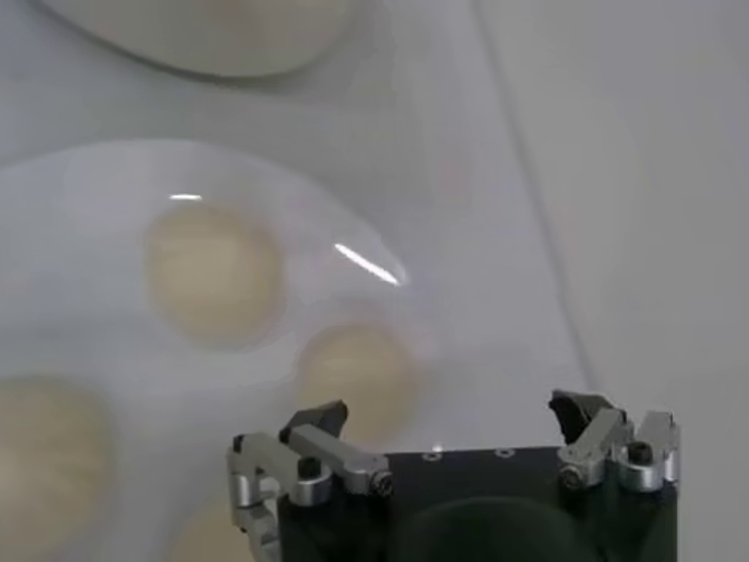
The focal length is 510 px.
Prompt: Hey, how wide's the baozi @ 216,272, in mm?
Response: 90 mm

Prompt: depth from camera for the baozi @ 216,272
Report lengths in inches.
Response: 12.6 in

